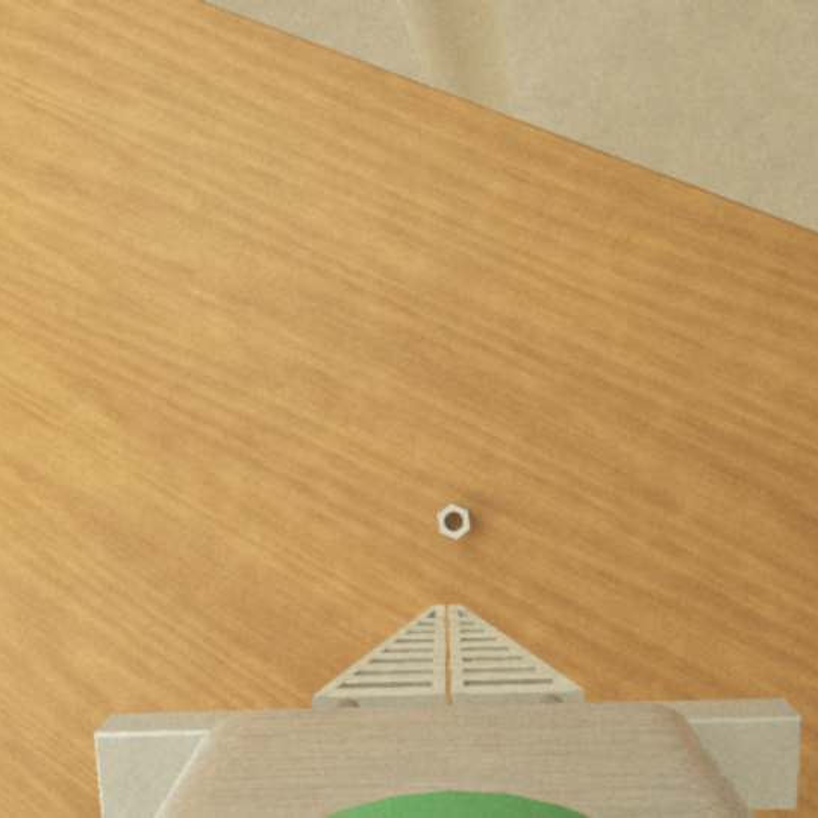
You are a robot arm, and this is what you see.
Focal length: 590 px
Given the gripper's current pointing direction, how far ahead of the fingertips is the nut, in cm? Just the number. 9.5
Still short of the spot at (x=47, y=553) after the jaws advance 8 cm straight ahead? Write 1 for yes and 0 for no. 1
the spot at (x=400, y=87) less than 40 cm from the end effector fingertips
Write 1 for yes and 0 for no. 1
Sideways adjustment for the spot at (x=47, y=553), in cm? 19.9 left
